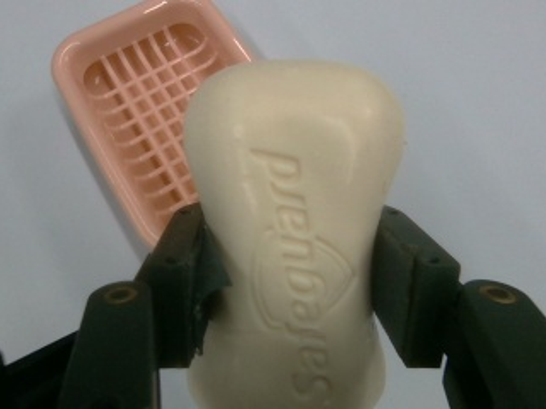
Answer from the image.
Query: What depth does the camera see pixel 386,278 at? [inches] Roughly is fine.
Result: 3
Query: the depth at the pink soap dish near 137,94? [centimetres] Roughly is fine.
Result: 18
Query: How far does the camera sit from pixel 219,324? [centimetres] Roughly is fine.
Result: 8
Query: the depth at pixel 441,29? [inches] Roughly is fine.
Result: 9
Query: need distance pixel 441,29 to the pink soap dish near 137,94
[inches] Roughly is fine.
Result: 7
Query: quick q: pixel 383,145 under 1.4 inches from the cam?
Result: No.
